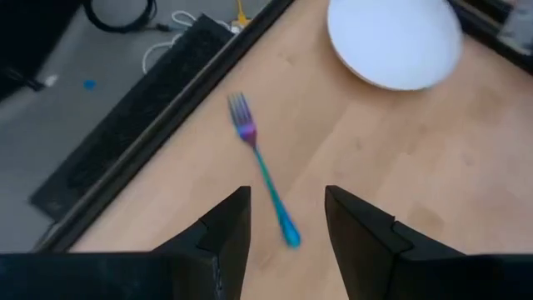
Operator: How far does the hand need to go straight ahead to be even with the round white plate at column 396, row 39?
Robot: 13.1 inches
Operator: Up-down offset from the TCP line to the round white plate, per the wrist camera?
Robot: Up by 3.0 inches
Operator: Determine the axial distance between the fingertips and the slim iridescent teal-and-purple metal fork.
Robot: 6.9 inches
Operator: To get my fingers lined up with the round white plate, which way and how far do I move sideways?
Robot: Right by 7.0 inches
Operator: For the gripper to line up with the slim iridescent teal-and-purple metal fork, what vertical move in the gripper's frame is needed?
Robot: Down by 5.2 inches
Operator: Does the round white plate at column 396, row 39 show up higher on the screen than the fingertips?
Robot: Yes
